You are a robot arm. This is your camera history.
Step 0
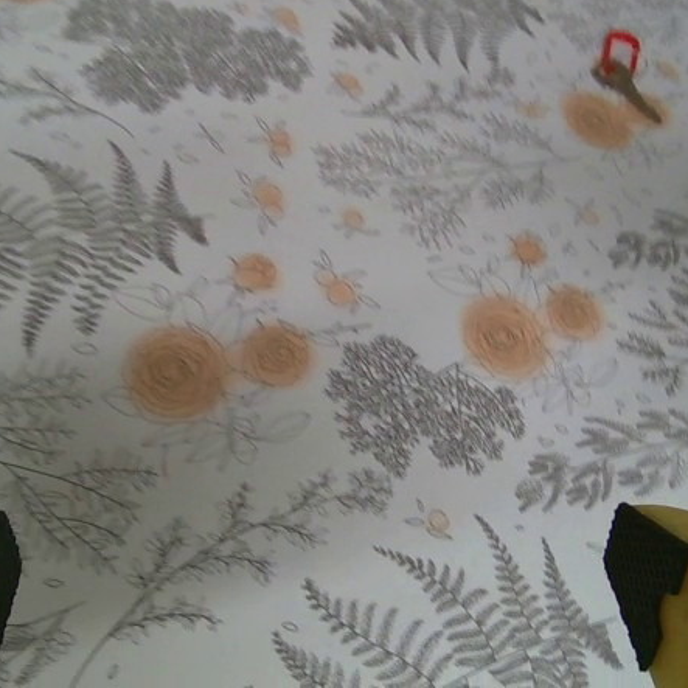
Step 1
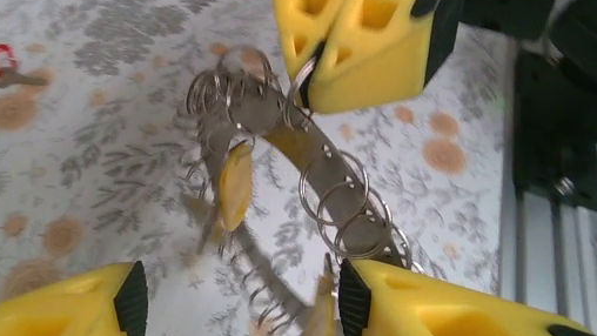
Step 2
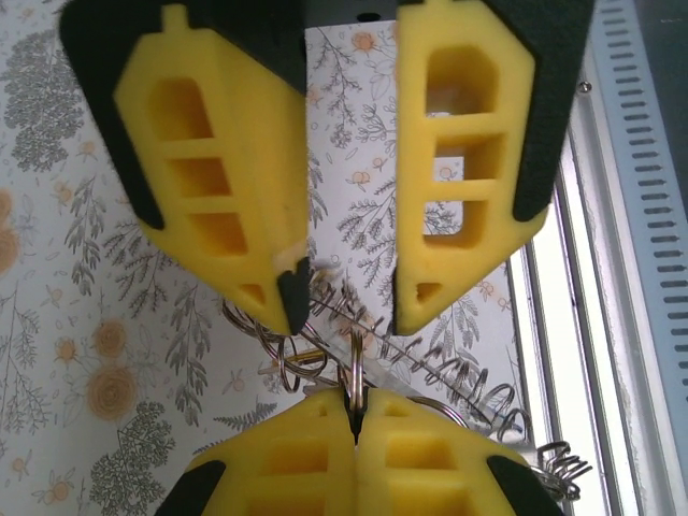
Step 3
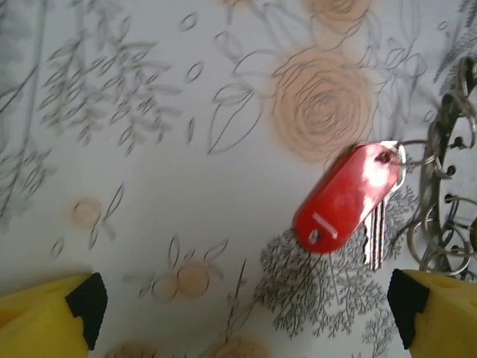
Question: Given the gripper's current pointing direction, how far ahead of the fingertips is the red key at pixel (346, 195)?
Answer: 2.7 cm from the fingertips.

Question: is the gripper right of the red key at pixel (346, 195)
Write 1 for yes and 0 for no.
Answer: 0

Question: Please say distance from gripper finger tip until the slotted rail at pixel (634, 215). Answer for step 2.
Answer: Around 30.6 cm to the slotted rail at pixel (634, 215).

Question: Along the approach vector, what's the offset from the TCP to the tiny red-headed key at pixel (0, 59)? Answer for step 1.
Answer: Around 37.0 cm to go.

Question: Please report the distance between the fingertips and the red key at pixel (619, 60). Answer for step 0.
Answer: Something like 41.3 cm.

